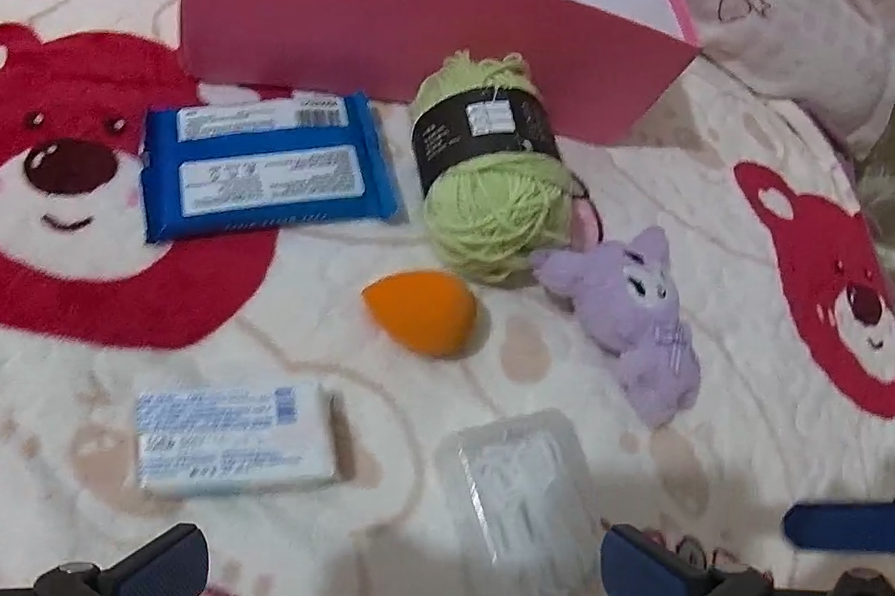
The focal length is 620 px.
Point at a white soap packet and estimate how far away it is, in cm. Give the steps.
Pixel: (231, 440)
Edges: (137, 445), (332, 435)
Apparent span = √((332 - 137)² + (445 - 435)²) = 195 px
Physical span ≈ 8.0 cm
Depth = focal length × physical span / apparent span = 620 × 8.0 / 195 = 25.4 cm
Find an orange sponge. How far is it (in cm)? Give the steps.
Pixel: (421, 312)
Edges: (368, 314), (479, 314)
Apparent span = 479 - 368 = 111 px
Physical span ≈ 5.2 cm
Depth = focal length × physical span / apparent span = 620 × 5.2 / 111 = 29.0 cm
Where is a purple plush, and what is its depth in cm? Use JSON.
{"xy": [639, 323], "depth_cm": 29.1}
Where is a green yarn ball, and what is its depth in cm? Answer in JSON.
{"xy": [491, 167], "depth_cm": 26.6}
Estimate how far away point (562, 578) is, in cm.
25.5
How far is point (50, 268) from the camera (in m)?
0.26
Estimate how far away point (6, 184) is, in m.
0.26
